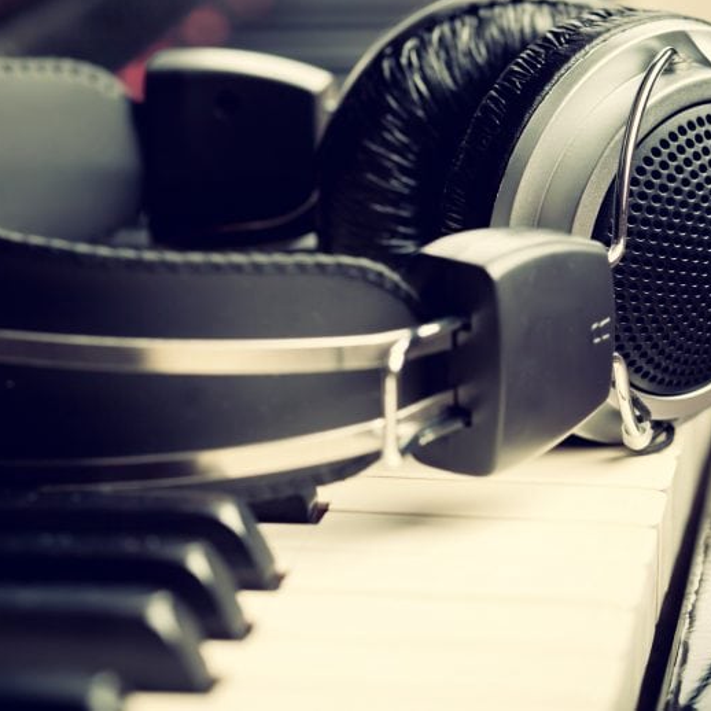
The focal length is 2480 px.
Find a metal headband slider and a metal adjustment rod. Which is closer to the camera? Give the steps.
Metal headband slider: at (15, 341), depth ≈ 36.9 cm
Metal adjustment rod: at (621, 387), depth ≈ 40.7 cm
Comparison: 36.9 < 40.7
Closer to the camera: metal headband slider
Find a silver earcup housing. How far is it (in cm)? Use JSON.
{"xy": [678, 202], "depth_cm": 41.4}
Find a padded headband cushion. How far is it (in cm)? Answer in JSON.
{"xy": [13, 262], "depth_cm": 36.7}
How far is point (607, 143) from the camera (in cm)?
40.4
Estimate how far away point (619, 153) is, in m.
0.401
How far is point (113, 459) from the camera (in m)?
0.380
